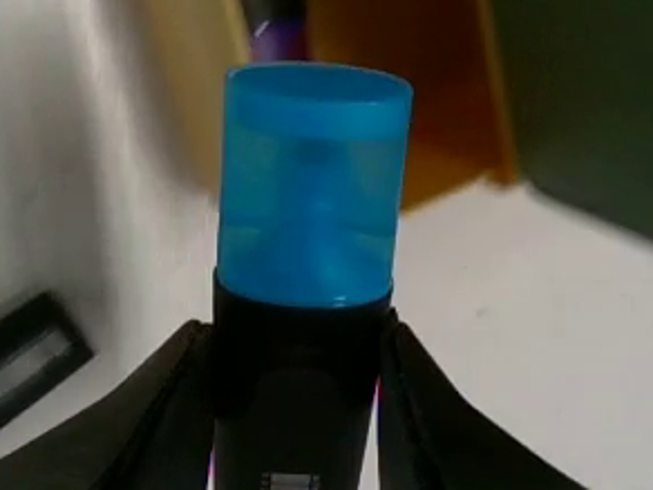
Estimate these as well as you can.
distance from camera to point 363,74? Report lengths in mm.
123
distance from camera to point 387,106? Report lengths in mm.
113
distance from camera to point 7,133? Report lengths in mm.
230
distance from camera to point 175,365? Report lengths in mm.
114
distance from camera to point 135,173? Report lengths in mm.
247
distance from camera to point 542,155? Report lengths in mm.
200
